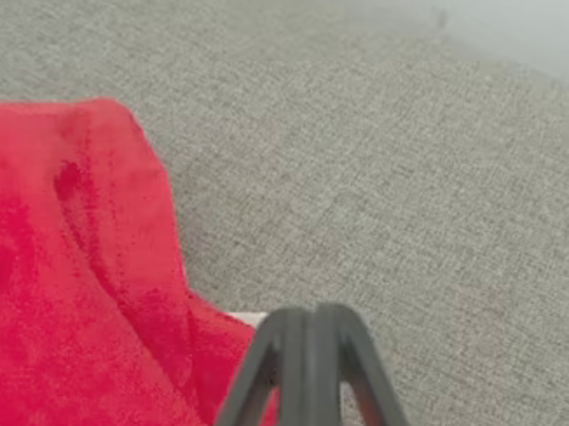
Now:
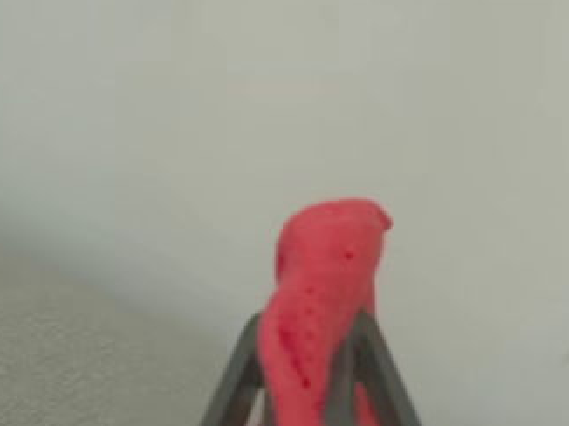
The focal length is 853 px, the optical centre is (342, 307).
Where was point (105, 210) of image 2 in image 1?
out of view
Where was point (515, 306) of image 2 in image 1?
out of view
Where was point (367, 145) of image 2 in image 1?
out of view
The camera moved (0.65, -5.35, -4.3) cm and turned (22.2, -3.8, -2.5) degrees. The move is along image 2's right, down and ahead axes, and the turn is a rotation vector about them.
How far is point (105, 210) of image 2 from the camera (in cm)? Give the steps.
Same point in image 1: out of view, so can't triangulate
Depth by eye ~ 59.4 cm
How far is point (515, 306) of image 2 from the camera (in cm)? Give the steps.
Same point in image 1: out of view, so can't triangulate
Depth by eye ~ 46.4 cm
